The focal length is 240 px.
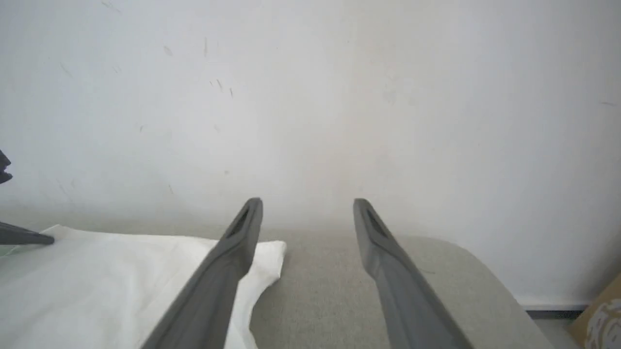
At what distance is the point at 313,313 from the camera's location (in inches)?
9.59

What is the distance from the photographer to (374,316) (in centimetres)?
24.7

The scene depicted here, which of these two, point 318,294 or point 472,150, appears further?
point 472,150

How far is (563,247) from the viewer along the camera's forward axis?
51.2cm

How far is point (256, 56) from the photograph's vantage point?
36.5 centimetres

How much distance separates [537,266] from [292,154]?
0.63 meters

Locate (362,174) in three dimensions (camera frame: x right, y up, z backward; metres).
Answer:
(0.101, 0.000, -0.447)

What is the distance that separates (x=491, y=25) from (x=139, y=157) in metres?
0.63

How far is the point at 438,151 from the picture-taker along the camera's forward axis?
420 millimetres

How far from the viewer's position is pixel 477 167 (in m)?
0.43

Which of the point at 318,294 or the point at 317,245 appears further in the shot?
the point at 317,245

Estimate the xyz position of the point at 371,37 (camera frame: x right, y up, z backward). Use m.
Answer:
(0.092, 0.201, -0.345)

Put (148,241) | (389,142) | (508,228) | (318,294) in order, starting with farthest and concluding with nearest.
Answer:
(508,228)
(389,142)
(148,241)
(318,294)

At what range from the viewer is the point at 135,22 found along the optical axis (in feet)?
1.15

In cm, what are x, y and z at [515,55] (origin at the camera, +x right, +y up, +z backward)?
(31.3, 17.9, -34.6)

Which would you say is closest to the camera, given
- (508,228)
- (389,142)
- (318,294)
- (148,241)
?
(318,294)

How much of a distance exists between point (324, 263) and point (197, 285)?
264 millimetres

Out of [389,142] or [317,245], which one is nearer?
[317,245]

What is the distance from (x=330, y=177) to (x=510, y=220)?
38.8 cm

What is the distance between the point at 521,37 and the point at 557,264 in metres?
0.54

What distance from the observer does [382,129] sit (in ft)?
1.33

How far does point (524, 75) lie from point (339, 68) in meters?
0.29

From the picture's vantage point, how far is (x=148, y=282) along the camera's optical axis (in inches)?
10.28
